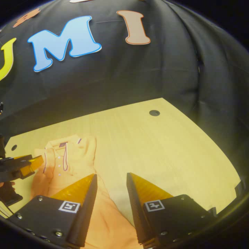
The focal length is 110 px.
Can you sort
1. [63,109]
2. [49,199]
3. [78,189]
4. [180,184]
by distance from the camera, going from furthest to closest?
[63,109]
[180,184]
[78,189]
[49,199]

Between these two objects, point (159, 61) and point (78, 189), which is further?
point (159, 61)

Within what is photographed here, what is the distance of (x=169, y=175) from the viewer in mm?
276

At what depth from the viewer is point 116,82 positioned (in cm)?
57.1

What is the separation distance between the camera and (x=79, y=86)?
0.515m

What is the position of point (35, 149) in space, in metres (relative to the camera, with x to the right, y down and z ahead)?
(-0.406, 0.130, 0.373)

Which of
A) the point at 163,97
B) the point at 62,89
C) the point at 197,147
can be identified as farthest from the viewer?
the point at 163,97

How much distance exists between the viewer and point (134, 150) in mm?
379

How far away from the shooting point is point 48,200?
0.055 m

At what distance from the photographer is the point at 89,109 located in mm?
623

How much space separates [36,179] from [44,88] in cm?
49.3

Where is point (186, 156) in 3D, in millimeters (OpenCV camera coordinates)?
(214, 121, 321)

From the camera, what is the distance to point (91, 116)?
2.003ft

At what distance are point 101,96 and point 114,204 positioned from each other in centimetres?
57.5

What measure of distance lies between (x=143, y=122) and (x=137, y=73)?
32.8cm

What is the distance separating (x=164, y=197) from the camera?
79mm

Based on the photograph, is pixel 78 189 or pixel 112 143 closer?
pixel 78 189

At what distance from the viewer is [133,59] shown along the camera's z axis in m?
0.508

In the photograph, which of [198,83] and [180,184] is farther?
[198,83]

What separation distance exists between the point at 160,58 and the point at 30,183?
3.096 ft

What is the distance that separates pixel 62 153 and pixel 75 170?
12.3cm

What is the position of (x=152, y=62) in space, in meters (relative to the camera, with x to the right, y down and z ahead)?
(0.176, -0.409, 0.539)

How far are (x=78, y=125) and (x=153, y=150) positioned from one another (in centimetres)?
40.5
